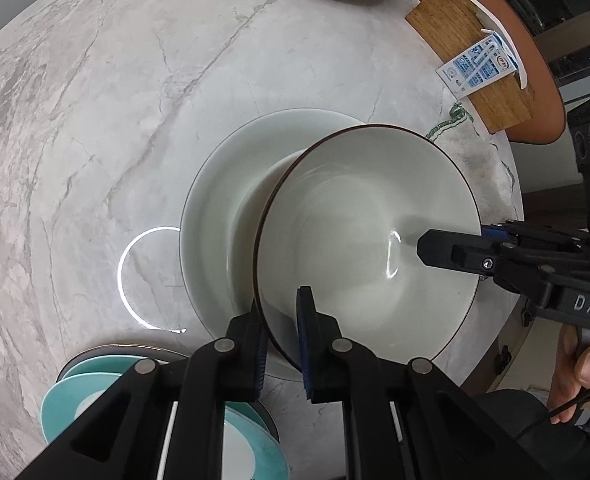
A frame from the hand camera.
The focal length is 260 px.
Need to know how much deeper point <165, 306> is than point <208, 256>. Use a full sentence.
Seen from the camera, point <165, 306> lies further off than point <208, 256> by about 3.7 centimeters.

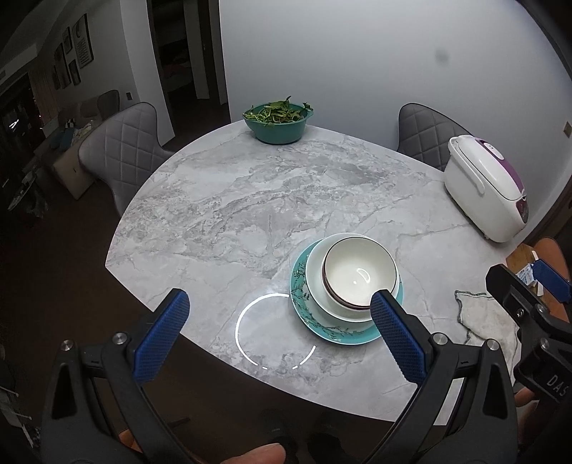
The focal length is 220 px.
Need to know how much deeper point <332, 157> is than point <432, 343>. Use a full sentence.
Seen from the camera, point <332, 157> lies further off than point <432, 343> by about 50.3 centimeters.

